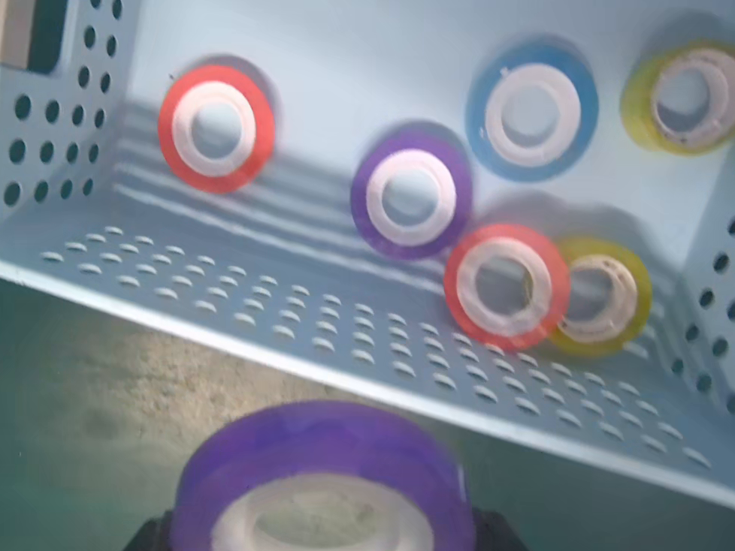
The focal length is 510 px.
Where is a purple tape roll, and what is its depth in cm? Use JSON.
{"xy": [346, 450], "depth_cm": 7.4}
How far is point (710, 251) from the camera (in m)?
0.215
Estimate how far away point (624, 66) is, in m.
0.218
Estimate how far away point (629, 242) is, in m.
0.230
